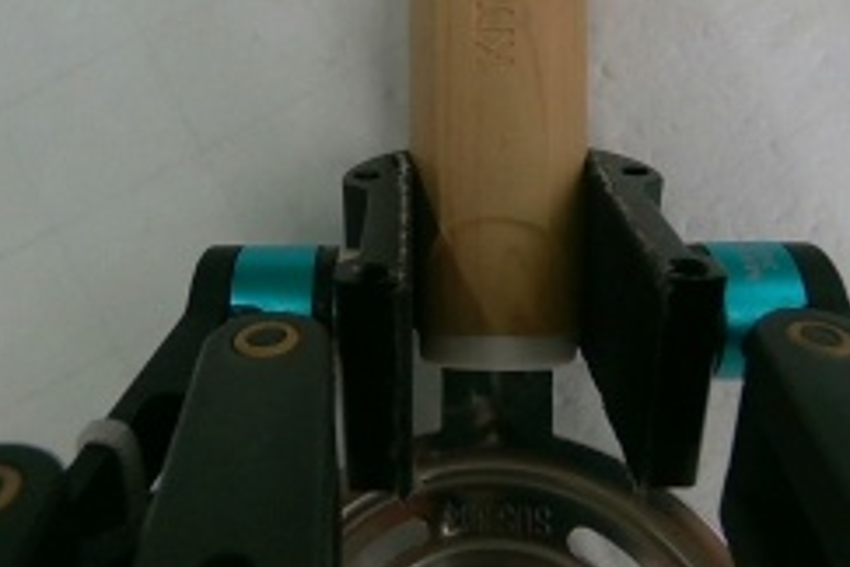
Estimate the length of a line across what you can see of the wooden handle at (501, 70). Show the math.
Actual size ≈ 2.0 cm
Endpoints: (414, 70), (585, 70)
Size in pixels = 585 - 414 = 171 px
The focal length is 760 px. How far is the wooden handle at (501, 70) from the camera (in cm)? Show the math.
Distance = focal length · actual size / size in pixels = 760 · 2.0 / 171 = 8.9 cm
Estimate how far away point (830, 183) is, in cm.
10.9
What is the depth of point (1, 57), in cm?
11.0
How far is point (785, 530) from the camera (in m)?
0.060
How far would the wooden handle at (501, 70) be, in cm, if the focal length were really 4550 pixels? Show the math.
Distance = focal length · actual size / size in pixels = 4550 · 2.0 / 171 = 53.2 cm
